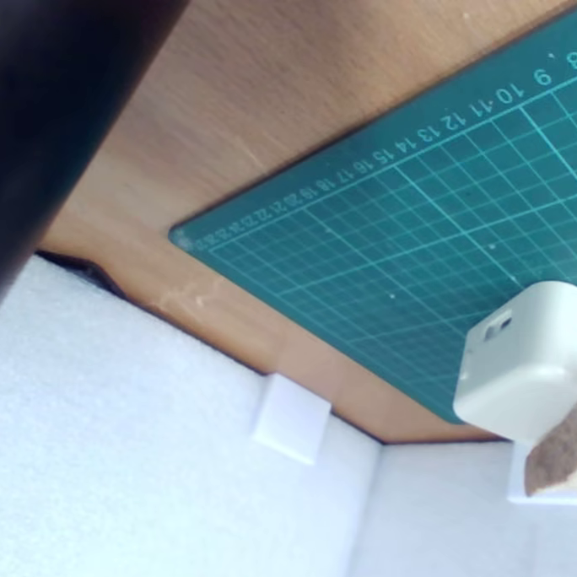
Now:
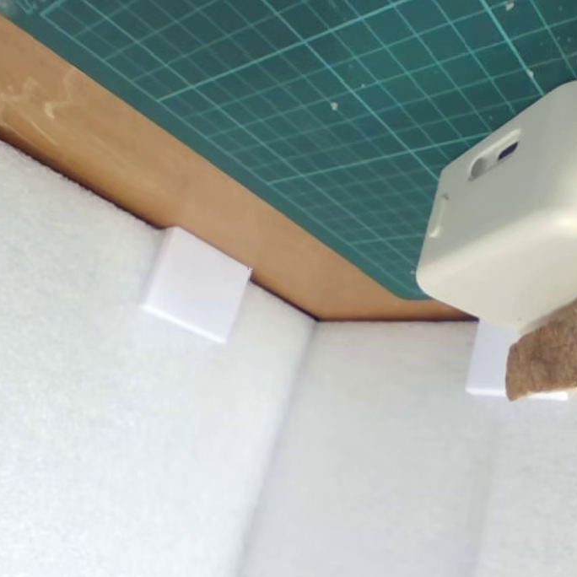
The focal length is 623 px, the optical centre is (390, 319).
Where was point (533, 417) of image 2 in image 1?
[562, 519]
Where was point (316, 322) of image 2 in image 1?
[383, 445]
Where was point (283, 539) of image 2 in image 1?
out of view
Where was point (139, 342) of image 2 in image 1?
[250, 464]
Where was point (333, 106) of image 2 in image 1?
[391, 296]
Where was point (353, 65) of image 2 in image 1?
[403, 274]
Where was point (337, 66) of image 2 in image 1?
[393, 275]
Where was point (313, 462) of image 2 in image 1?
[385, 566]
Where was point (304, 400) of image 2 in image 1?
[377, 511]
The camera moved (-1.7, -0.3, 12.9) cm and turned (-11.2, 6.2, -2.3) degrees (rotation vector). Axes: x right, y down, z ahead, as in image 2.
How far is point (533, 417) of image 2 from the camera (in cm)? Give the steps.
In image 1: (562, 519)
Lens distortion: small
Corrected for the turn = (562, 519) rotated by (11.2, -6.2, 2.3) degrees = (480, 393)
Shift in x = 480 - 533 = -53 px
Pixels from centre = 480 - 390 = 90 px
Depth = (focal length * move right - pixels from centre * move ahead) / shift = (623 * (-1.7) - 90 * 12.9) / (-53) = (-1059.1 - 1161) / (-53) = -2220.1 / (-53) = 41.9 cm
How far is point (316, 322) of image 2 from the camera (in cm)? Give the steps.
In image 1: (383, 445)
Lens distortion: small
Corrected for the turn = (383, 445) rotated by (11.2, -6.2, 2.3) degrees = (313, 320)
Shift in x = 313 - 316 = -3 px, too small to triangulate
Estimated depth: about 59.0 cm
